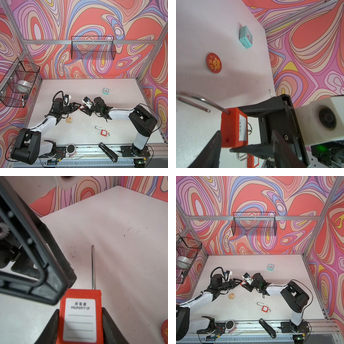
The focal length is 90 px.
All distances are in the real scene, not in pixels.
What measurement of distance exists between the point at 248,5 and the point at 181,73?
0.57 m

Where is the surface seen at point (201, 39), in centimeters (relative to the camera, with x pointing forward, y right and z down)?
(20.5, -14.0, -9.9)

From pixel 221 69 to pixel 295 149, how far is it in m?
0.22

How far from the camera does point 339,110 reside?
0.10 metres

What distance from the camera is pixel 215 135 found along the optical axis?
7.9cm

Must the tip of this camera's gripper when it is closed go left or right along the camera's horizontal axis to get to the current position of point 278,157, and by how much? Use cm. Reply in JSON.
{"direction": "right", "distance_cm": 2.9}

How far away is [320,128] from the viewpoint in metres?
0.12

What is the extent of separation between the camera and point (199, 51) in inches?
7.69

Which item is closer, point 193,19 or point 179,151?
point 179,151

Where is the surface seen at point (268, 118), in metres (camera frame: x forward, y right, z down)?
(0.179, 0.015, 0.060)

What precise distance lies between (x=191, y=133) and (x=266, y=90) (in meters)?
0.45

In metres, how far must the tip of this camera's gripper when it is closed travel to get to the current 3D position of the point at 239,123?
0.02

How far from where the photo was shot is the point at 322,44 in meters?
0.69

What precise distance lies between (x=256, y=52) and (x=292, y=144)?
17.89 inches

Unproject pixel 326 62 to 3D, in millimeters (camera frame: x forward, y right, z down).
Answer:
(682, 427, -130)

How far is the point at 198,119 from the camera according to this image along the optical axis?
17.5 centimetres

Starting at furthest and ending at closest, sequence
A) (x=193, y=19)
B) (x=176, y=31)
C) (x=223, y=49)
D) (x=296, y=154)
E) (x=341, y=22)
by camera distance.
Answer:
1. (x=341, y=22)
2. (x=223, y=49)
3. (x=193, y=19)
4. (x=176, y=31)
5. (x=296, y=154)

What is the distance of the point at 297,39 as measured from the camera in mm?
741

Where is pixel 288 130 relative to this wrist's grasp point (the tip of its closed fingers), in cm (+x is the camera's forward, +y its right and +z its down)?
(5.1, 5.4, 1.4)

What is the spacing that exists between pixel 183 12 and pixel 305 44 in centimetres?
73.9

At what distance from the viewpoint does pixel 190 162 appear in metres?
0.15

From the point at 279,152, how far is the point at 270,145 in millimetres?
51

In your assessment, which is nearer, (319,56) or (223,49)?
(223,49)

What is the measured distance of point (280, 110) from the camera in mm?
159

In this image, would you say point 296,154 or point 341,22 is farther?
point 341,22

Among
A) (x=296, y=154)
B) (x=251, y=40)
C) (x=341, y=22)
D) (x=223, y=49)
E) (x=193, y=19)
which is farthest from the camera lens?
(x=341, y=22)

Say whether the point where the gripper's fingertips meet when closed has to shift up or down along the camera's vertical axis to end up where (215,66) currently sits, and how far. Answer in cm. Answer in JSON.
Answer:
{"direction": "up", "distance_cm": 9.2}
